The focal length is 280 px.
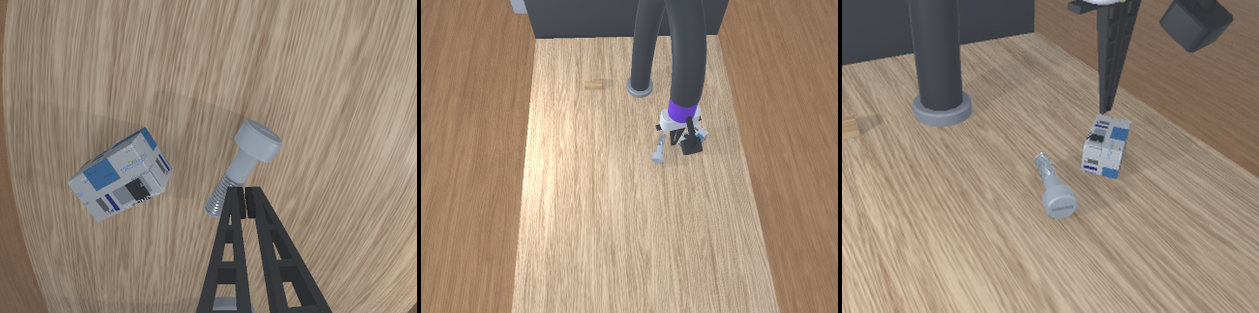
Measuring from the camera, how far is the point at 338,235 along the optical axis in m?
0.295

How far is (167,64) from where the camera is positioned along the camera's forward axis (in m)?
0.228

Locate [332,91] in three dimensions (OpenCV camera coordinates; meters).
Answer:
(0.112, -0.059, 0.228)

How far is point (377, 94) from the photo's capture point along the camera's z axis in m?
0.225

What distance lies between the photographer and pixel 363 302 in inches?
13.95

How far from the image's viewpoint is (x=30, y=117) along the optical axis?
0.830 feet

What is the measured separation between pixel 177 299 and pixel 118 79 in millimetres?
300

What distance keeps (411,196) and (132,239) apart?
34.3 centimetres

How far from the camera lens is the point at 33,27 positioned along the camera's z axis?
214 mm

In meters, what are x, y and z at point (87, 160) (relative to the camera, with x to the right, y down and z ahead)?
(-0.127, 0.004, 0.270)

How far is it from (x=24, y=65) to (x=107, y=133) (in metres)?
0.119

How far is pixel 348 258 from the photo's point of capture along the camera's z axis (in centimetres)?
31.1

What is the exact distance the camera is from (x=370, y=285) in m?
0.336

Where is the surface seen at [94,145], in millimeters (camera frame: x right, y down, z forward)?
(-115, -12, 262)

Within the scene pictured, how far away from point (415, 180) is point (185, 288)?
0.326 metres

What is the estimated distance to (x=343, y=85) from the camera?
225 millimetres

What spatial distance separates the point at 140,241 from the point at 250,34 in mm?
253
